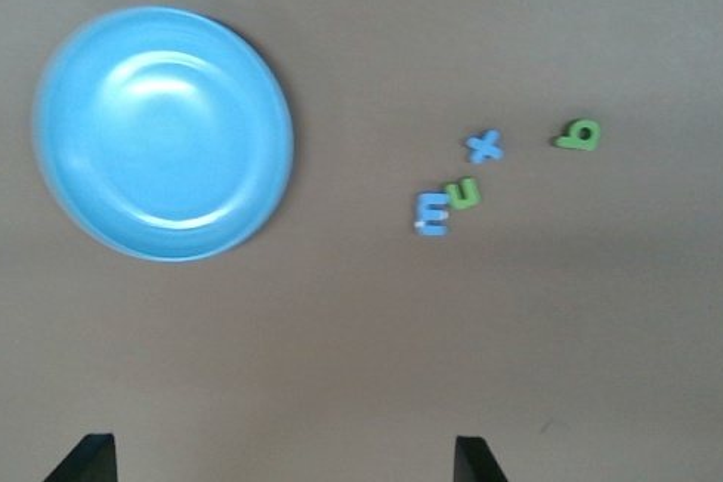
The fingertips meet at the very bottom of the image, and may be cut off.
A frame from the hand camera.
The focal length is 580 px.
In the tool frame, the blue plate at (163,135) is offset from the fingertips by 0.120 metres left, 0.131 metres up and 0.318 metres forward.
